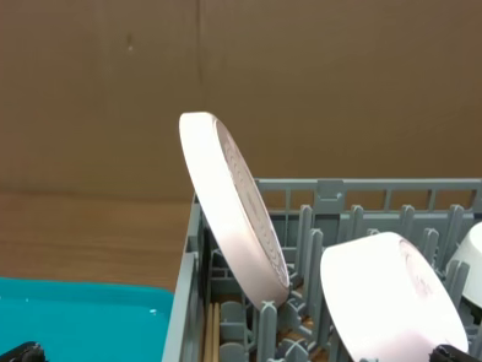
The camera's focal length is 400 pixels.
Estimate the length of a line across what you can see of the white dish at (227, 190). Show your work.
Real span ≈ 15.3 cm
Edges: (193, 113), (274, 303)
Apparent span = sqrt((274 - 193)^2 + (303 - 113)^2) = 207 px
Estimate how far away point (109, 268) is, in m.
0.471
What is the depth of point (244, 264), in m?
0.263
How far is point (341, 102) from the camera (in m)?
0.553
